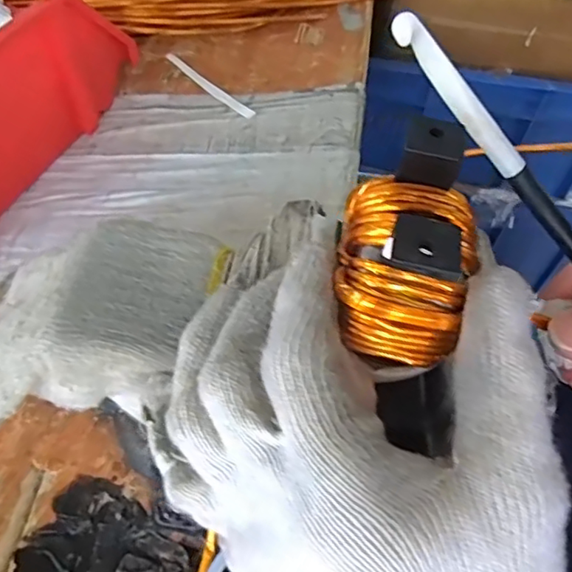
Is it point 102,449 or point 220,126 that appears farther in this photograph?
point 220,126

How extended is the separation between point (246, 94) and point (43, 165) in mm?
187

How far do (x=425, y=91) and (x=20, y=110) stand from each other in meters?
0.513

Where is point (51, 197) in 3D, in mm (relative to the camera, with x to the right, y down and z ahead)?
(-179, -68, 433)

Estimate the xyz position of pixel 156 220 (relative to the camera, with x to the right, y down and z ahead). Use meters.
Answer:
(-0.095, -0.049, 0.419)

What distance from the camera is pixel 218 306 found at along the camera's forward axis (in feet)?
0.718

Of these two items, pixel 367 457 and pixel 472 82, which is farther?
pixel 472 82

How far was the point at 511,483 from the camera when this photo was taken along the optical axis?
0.547 feet

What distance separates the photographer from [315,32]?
585 millimetres

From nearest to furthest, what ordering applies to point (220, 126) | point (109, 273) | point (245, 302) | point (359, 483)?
point (359, 483), point (245, 302), point (109, 273), point (220, 126)

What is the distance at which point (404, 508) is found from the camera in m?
0.159

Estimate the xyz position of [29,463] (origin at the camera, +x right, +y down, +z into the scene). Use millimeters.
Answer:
(-141, 98, 318)

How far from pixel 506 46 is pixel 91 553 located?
0.733 meters

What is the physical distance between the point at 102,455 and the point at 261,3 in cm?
47.9

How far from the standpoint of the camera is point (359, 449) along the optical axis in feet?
0.529

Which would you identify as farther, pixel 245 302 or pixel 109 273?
pixel 109 273

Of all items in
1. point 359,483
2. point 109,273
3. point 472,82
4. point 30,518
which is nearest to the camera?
point 359,483

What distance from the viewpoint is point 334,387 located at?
0.561 ft

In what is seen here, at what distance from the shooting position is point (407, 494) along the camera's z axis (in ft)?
0.531

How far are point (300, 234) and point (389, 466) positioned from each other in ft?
0.394

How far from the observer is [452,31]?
725 mm

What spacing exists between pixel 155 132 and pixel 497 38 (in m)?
0.488

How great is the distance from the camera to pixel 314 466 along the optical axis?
0.530 ft
